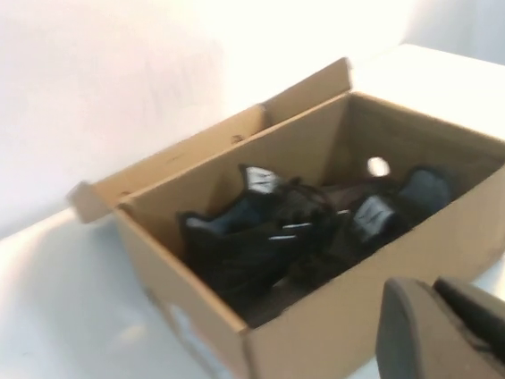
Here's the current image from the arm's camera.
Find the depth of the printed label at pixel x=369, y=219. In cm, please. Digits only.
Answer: 46
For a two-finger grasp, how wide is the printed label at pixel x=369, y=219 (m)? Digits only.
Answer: 0.03
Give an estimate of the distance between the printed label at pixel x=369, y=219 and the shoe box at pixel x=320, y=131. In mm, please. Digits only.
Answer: 194
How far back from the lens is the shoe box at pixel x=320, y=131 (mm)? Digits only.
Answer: 628
